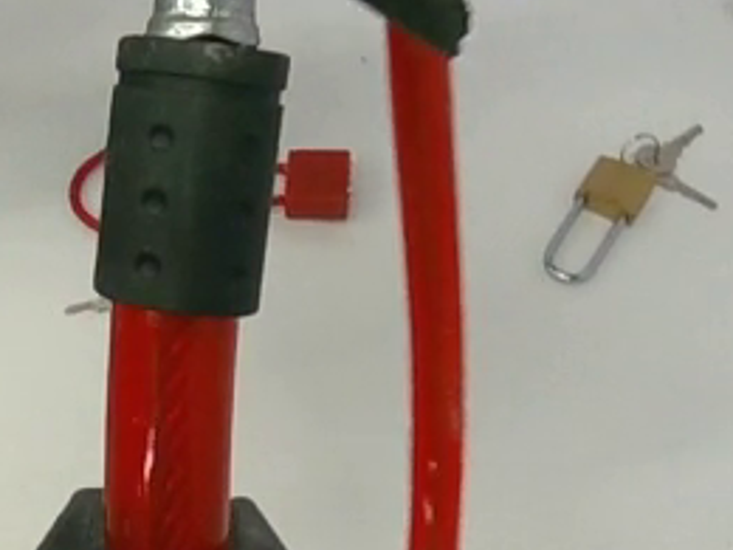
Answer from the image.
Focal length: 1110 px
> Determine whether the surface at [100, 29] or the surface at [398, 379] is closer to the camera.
the surface at [398, 379]
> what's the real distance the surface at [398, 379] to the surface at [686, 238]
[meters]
0.161 metres
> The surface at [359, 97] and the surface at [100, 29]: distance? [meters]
0.153 metres
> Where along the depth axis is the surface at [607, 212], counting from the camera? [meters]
0.559 metres
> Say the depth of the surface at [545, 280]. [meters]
0.538 metres
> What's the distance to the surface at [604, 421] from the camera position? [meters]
0.494 metres
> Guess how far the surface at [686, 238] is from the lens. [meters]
0.560 metres
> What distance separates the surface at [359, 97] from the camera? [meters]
0.602 metres
